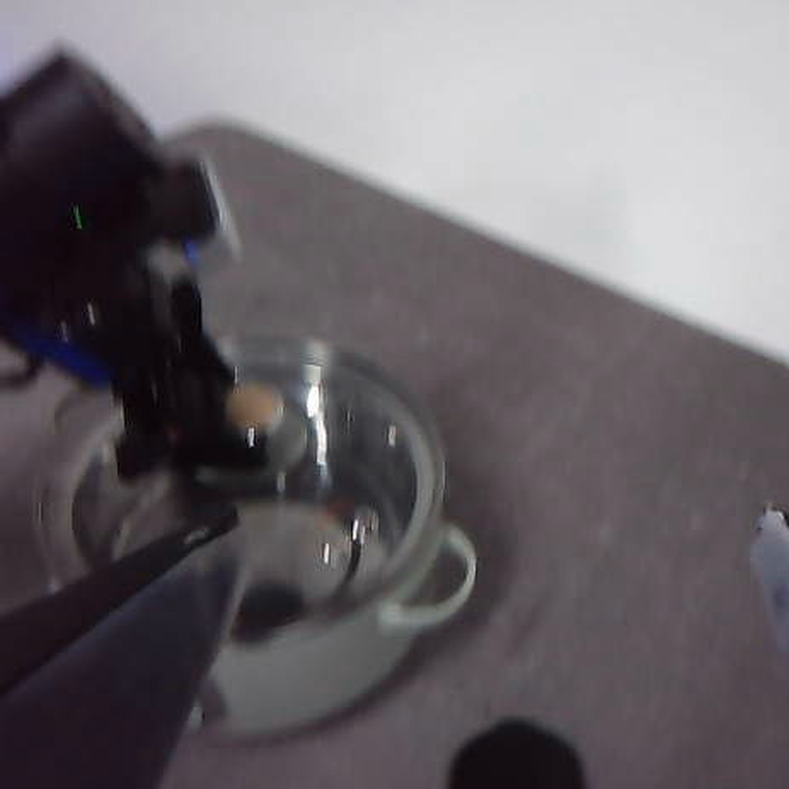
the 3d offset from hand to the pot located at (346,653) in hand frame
left 8.9 centimetres, down 23.4 centimetres, forward 23.8 centimetres
